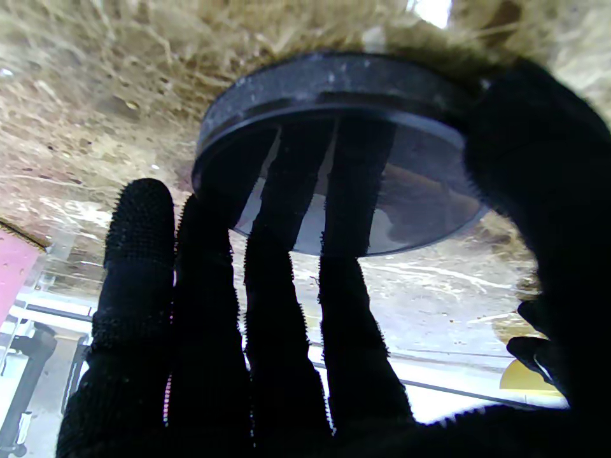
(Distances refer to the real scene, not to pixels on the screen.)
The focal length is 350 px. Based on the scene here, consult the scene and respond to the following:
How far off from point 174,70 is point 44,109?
49 mm

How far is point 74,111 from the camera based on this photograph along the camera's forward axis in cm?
10.0

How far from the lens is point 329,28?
7.2 centimetres

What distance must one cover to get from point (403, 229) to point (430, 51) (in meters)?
0.06

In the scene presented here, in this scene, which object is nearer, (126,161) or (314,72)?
(314,72)

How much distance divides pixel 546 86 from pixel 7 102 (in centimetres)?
14.0

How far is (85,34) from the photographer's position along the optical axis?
77 millimetres

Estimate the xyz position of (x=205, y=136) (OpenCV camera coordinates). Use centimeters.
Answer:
(-2.7, -2.5, 9.3)

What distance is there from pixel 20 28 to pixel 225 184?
0.198 ft

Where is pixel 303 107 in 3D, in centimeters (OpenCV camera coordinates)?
(-0.1, -2.7, 7.6)

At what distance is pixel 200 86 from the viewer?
88 millimetres

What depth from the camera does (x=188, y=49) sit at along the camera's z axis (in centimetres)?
7.8

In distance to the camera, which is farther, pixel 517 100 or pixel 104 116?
pixel 104 116

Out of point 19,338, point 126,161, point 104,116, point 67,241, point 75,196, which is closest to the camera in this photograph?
point 104,116

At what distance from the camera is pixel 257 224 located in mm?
127

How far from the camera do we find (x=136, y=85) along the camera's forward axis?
8.9 cm

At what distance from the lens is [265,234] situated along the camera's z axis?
0.434 ft

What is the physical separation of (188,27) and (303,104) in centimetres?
3.0

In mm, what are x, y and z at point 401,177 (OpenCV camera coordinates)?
(26, -14, 96)

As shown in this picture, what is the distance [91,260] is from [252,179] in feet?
0.64

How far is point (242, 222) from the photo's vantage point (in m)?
0.13

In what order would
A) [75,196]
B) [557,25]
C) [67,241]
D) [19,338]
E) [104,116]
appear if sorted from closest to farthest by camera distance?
[557,25]
[104,116]
[75,196]
[67,241]
[19,338]

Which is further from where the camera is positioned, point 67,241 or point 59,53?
point 67,241
